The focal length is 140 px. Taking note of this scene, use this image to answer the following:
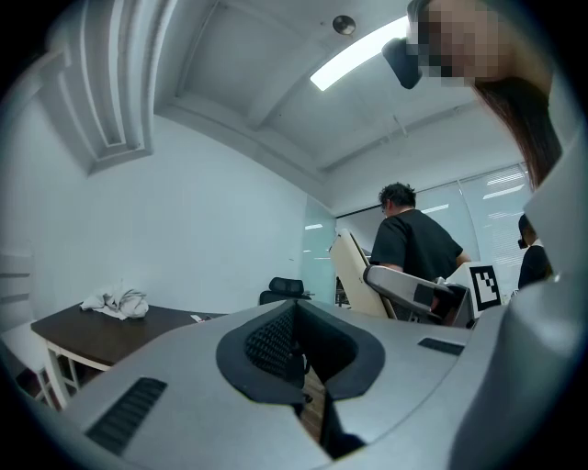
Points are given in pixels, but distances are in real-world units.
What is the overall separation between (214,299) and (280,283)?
71.9 centimetres

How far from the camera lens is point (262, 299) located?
142.6 centimetres

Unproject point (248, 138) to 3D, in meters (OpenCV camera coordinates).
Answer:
(-0.811, -1.647, 2.028)

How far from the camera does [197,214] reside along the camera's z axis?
121.6cm

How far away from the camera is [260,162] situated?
2181 millimetres

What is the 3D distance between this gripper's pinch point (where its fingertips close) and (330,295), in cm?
251.3

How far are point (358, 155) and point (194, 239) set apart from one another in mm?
3438

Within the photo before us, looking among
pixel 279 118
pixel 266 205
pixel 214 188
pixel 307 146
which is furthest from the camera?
pixel 307 146

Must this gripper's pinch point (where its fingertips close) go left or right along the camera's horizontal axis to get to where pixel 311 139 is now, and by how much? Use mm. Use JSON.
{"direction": "right", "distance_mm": 318}

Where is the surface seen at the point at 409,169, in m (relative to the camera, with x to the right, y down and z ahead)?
(2.013, -1.155, 1.926)

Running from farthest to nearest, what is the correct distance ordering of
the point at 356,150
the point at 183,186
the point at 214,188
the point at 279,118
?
the point at 356,150 > the point at 279,118 > the point at 214,188 > the point at 183,186

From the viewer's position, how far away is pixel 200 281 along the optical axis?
1115 mm

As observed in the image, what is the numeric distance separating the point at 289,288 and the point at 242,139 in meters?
2.369

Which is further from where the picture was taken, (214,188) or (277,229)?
(277,229)

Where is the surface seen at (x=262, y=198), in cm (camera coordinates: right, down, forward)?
(-44.8, -47.4, 178.9)

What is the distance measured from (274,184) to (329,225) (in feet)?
4.360

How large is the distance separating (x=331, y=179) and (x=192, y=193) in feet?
9.582

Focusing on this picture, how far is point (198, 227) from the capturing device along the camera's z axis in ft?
3.946

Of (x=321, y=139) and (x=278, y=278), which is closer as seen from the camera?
(x=278, y=278)

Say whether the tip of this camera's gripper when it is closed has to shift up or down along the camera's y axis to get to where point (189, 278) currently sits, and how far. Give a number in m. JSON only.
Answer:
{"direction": "down", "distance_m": 0.354}

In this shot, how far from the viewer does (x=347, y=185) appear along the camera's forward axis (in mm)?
2821

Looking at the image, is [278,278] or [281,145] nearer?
[278,278]

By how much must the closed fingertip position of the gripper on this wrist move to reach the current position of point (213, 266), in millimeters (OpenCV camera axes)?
(-815, 267, 1116)

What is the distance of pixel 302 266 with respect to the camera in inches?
79.72

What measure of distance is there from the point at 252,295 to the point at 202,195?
3.972 feet

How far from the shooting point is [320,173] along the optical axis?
312.8 centimetres

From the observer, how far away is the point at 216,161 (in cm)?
142.9
